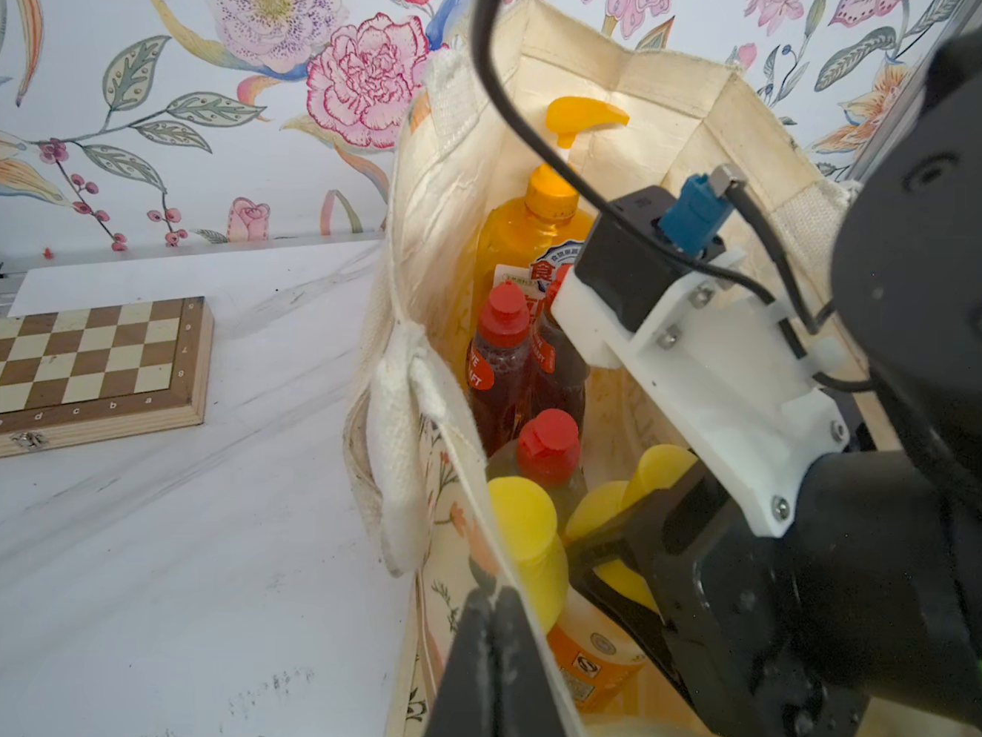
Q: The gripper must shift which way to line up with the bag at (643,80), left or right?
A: right
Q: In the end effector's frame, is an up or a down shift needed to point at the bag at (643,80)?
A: up
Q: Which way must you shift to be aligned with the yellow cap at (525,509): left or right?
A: right
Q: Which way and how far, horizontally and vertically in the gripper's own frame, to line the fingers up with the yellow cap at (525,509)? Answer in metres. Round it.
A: right by 0.01 metres; down by 0.05 metres
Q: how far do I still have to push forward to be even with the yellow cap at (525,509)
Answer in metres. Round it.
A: 0.07 metres
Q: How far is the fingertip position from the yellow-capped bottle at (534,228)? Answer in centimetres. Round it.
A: 27 centimetres
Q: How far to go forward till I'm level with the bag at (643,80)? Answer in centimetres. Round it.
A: 27 centimetres
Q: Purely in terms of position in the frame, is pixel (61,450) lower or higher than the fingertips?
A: higher
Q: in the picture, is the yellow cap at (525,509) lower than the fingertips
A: no
